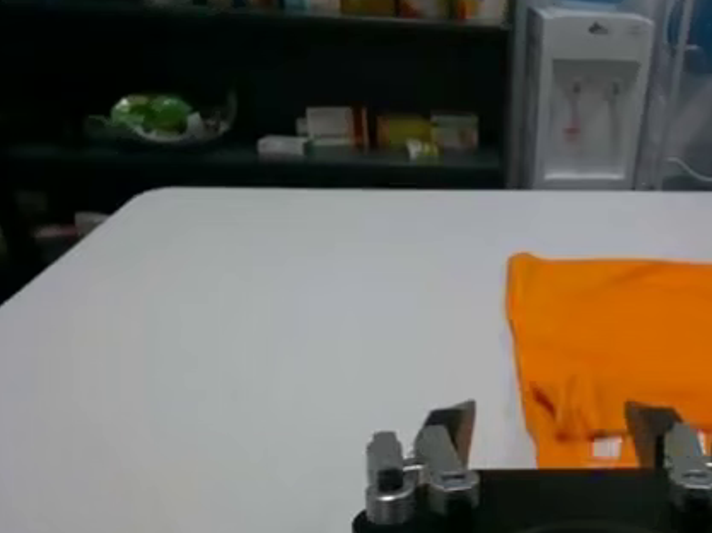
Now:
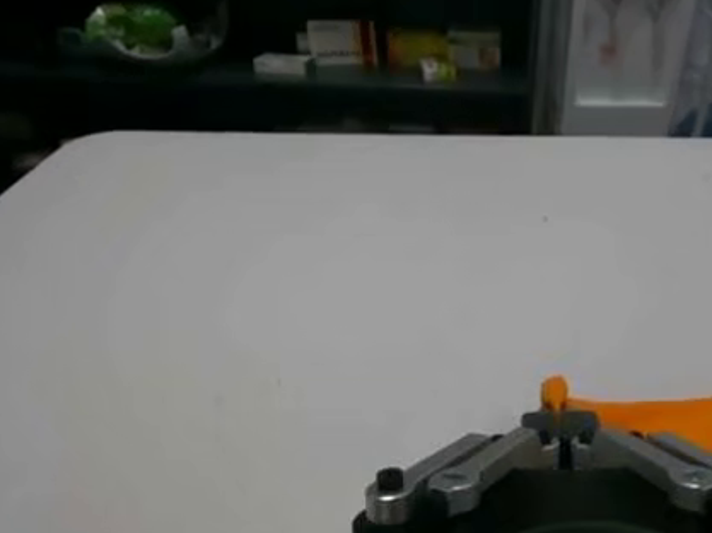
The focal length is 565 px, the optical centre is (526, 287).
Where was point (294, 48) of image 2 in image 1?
[294, 131]
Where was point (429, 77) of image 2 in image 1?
[414, 155]
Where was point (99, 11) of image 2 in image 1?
[124, 101]
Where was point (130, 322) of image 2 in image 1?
[195, 306]
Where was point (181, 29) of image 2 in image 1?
[196, 116]
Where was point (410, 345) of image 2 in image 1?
[389, 319]
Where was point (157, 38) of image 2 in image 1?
[172, 123]
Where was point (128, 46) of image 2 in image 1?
[146, 131]
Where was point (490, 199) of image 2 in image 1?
[451, 232]
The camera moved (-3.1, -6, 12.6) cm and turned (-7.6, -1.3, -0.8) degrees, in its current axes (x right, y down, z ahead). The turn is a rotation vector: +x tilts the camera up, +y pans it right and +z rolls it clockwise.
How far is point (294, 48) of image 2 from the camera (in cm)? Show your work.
In image 1: (294, 131)
Lens distortion: small
Corrected for the turn = (294, 131) rotated by (7.6, 1.3, 0.8) degrees = (301, 45)
Shift in x = 301 - 294 = 7 px, too small to triangulate
Depth by eye ~ 158.6 cm
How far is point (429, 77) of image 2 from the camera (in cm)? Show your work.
In image 1: (414, 155)
Lens distortion: small
Corrected for the turn = (414, 155) rotated by (7.6, 1.3, 0.8) degrees = (425, 72)
Shift in y = 72 - 77 = -5 px, too small to triangulate
Depth by eye ~ 143.4 cm
